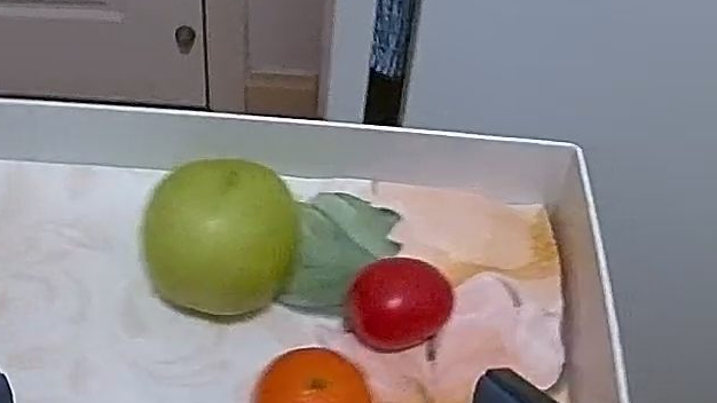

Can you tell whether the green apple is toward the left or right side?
left
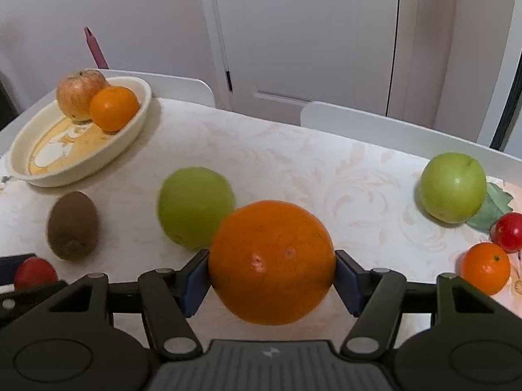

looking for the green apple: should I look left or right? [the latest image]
right
